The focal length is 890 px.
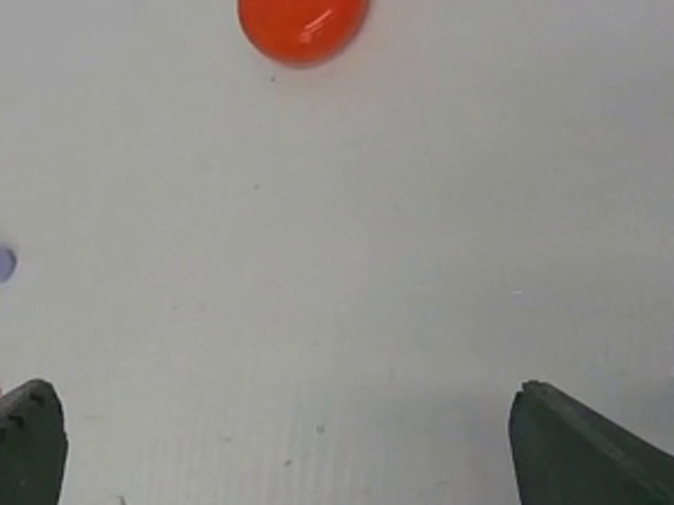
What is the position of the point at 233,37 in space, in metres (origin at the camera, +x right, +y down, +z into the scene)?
(-0.041, -0.083, 0.348)

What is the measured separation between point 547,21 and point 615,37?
0.076 ft

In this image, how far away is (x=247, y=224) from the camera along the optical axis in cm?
32.7

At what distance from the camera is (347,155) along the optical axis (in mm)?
317

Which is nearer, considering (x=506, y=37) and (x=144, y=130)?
(x=506, y=37)

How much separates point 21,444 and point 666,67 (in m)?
0.23

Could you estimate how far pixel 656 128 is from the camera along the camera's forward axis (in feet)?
0.91

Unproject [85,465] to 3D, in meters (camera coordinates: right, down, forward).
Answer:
(-0.097, 0.082, 0.333)

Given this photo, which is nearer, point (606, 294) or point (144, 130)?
point (606, 294)

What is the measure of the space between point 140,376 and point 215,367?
0.03 meters

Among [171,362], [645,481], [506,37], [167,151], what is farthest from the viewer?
[167,151]

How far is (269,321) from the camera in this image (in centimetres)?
31.5

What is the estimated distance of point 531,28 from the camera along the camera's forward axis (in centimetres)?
30.0

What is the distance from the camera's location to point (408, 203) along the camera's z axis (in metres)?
0.30

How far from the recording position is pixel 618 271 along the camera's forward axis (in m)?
0.27

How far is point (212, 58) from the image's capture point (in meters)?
0.35

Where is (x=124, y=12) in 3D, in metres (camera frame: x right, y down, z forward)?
(-0.090, -0.101, 0.373)

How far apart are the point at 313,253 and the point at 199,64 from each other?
0.10m

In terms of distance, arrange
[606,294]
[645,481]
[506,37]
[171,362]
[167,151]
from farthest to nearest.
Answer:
[167,151], [171,362], [506,37], [606,294], [645,481]

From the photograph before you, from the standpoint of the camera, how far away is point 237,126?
0.34m

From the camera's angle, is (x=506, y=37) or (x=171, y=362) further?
(x=171, y=362)

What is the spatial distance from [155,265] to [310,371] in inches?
3.11

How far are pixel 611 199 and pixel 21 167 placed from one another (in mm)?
243
